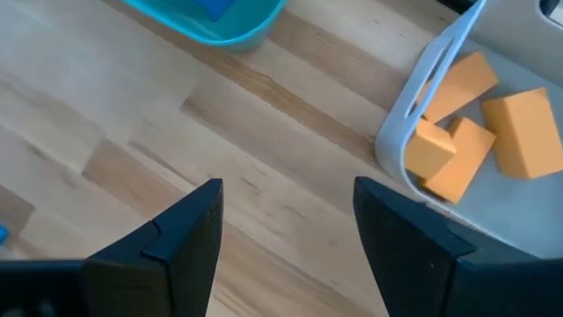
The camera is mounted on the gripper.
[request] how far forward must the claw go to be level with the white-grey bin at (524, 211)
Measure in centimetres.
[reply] 13.1 centimetres
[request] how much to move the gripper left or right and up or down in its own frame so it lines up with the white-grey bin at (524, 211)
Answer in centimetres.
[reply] 20.4 centimetres right, 9.6 centimetres down
